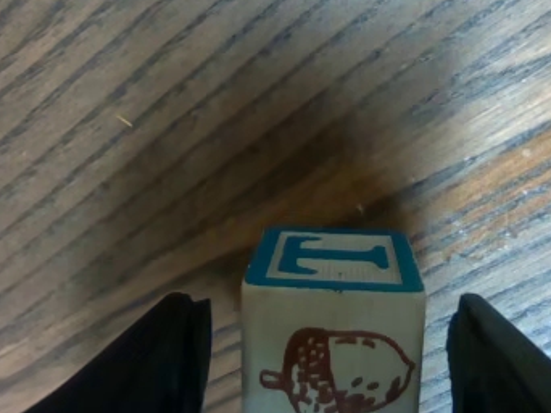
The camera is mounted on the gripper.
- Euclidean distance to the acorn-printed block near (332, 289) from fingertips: 0.016 meters.
